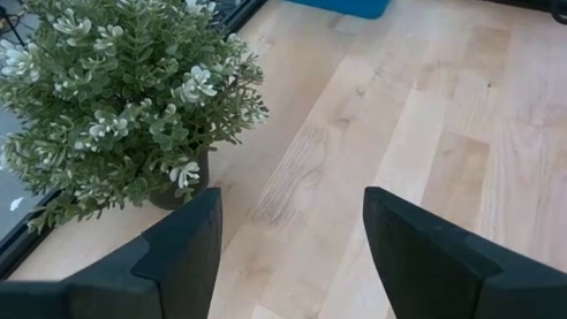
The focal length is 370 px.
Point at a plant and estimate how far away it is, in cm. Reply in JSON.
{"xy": [126, 84], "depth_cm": 23.0}
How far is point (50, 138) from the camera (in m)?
0.224
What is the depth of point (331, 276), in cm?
30.9
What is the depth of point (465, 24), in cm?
51.7
